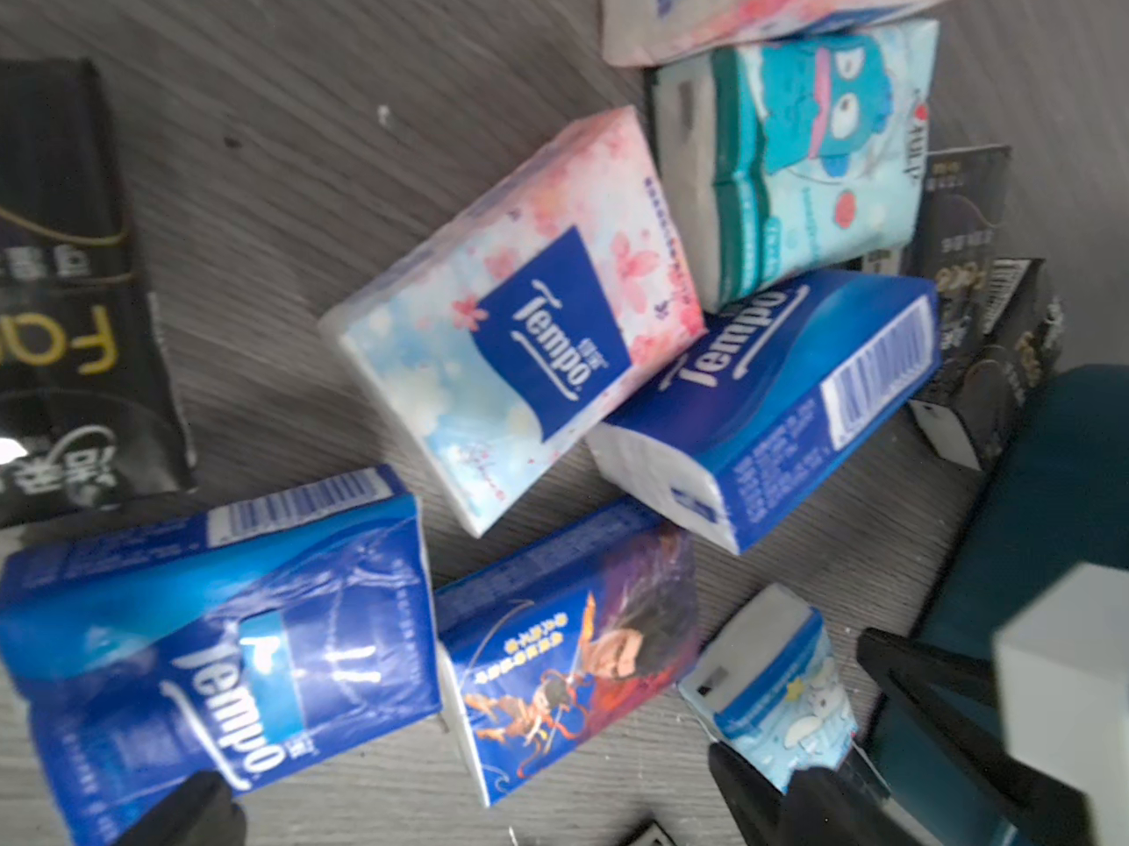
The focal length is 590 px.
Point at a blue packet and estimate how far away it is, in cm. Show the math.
Pixel: (218, 639)
Edge pixels: (183, 518), (285, 775)
Size in the image = √((285 - 183)² + (775 - 518)²) = 277 px
Actual size ≈ 5.3 cm
Depth = focal length · actual size / size in the image = 590 · 5.3 / 277 = 11.3 cm
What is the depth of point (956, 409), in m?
0.217
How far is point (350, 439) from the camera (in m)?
0.137
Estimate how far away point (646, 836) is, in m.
0.226
